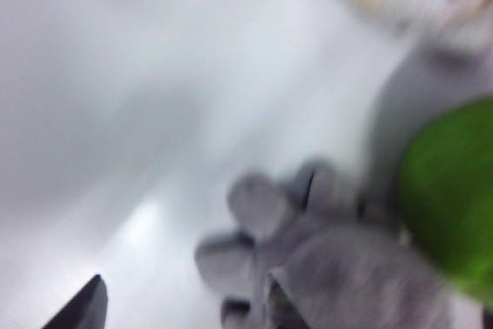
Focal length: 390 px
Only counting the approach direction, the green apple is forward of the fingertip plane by 1.7 in.
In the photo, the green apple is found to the right of the gripper.
